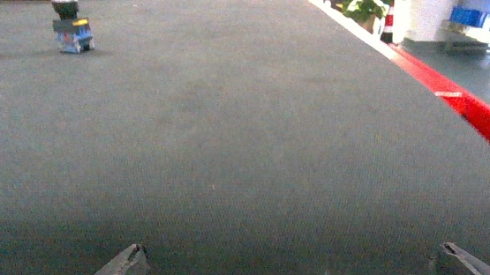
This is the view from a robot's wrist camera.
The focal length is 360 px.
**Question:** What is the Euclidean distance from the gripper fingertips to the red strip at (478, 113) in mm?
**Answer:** 304

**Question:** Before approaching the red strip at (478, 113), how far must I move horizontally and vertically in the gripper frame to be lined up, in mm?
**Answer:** right 191 / down 43

